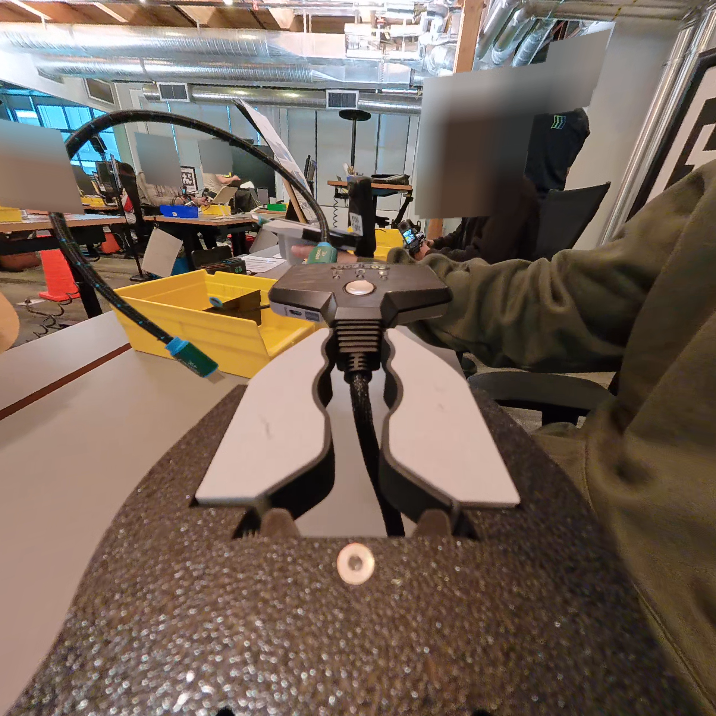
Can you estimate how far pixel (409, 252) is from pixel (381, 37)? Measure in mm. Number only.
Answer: 4907
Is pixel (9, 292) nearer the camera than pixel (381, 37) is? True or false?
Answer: True.
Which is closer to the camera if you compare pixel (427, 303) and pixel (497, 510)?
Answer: pixel (497, 510)
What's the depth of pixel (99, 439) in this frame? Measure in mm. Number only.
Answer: 333
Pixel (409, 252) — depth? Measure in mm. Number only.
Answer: 1189
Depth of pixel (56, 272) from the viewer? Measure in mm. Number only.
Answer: 2630
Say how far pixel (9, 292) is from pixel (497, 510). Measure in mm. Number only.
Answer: 4372
